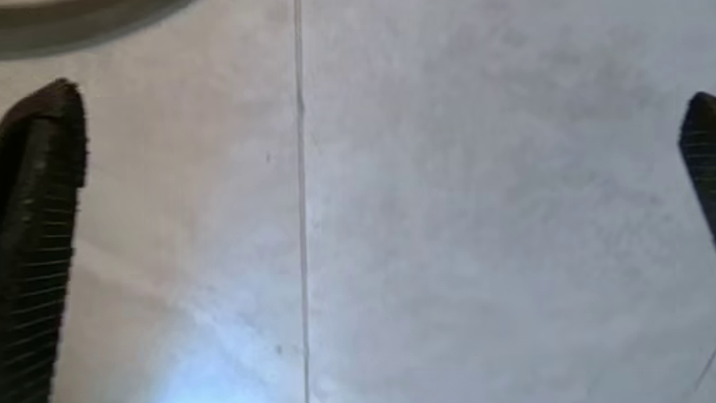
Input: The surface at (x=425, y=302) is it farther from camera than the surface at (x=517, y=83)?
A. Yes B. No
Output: A.
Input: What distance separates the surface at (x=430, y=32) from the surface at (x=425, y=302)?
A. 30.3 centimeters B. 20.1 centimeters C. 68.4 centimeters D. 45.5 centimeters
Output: B.
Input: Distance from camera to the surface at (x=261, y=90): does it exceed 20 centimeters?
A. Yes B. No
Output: A.
